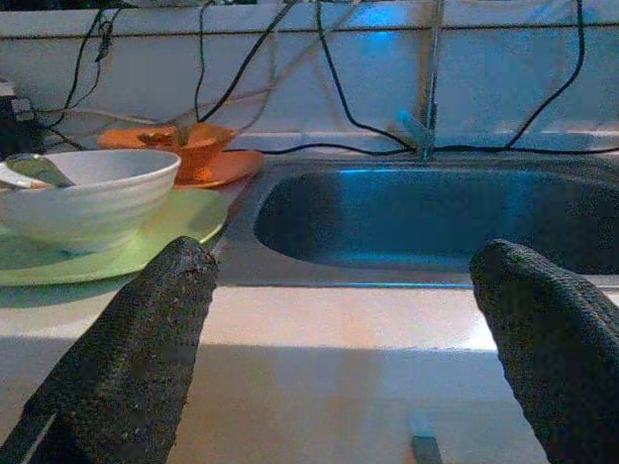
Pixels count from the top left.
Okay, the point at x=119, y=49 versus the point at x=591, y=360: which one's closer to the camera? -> The point at x=591, y=360
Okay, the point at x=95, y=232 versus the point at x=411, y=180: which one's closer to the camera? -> The point at x=95, y=232
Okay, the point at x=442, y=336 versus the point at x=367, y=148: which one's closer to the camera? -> The point at x=442, y=336
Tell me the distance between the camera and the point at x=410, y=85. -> About 64 centimeters
